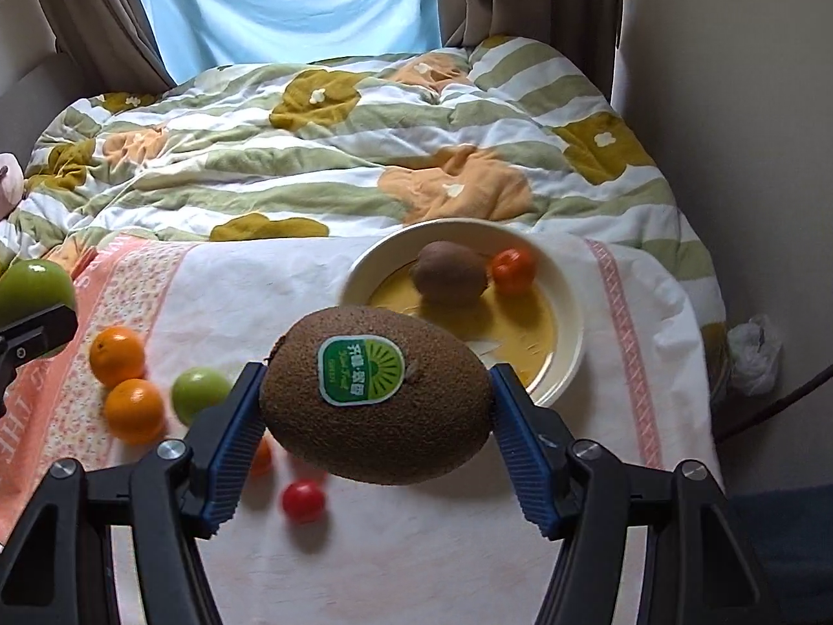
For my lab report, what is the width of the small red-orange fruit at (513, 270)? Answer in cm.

about 3.8 centimeters

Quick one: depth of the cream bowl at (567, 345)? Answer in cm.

about 27.4 centimeters

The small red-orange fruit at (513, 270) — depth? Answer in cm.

about 30.9 centimeters

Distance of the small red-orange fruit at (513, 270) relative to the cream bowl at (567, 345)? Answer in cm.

about 7.5 centimeters

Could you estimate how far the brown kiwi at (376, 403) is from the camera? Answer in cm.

about 8.6 centimeters

